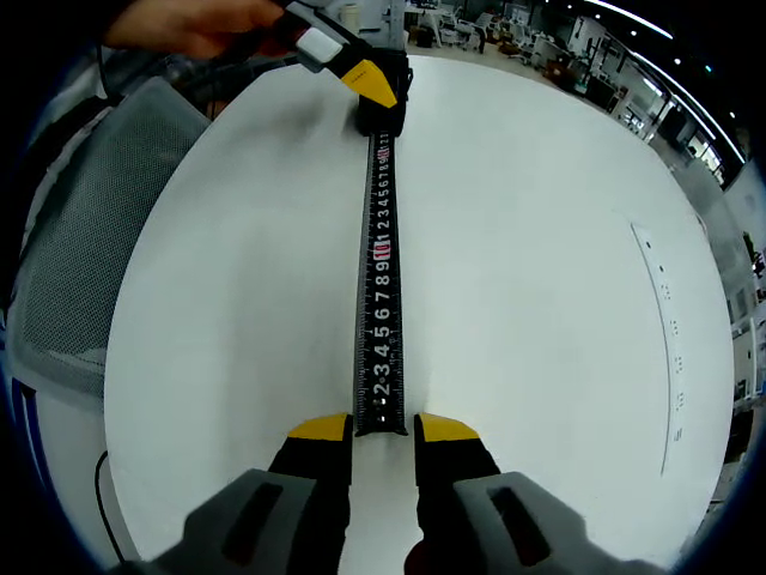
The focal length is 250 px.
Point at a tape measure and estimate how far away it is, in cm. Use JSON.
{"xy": [378, 382], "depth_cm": 12.1}
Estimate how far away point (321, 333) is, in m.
0.14
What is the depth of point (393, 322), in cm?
13.4
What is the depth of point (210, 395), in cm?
12.6
